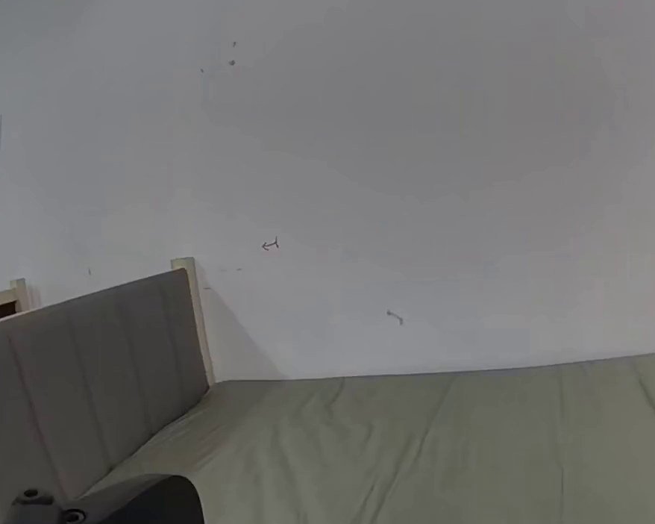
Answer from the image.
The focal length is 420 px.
- Would point (519, 464) be farther from the viewpoint than point (172, 115)? (yes/no)
- no
- Would point (536, 29) be farther from the viewpoint than point (85, 314)? (yes/no)
- yes
- Would point (99, 95) be farther from the viewpoint than point (367, 213)? (yes/no)
- yes
- In this picture, how far from the camera is point (520, 301)? Use a full sentence.
- As far as I can tell, point (520, 301) is 104.1 cm from the camera.
- Work out how far point (536, 29) is from point (85, 314). Use a full sentence.
- The distance separating point (536, 29) and point (85, 314) is roughly 128.7 cm.
